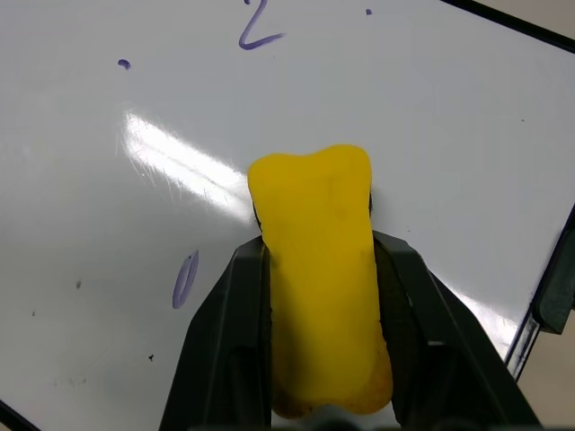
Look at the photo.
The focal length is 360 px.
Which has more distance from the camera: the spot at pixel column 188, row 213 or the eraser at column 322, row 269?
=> The spot at pixel column 188, row 213.
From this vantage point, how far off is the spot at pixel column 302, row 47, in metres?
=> 0.134 m.
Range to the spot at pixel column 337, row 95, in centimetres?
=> 12.9 cm.
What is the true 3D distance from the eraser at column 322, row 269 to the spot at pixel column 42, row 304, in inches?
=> 3.6 in.
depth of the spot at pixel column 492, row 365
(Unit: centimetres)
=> 5.9 cm.
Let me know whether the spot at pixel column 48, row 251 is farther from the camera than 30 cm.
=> No.
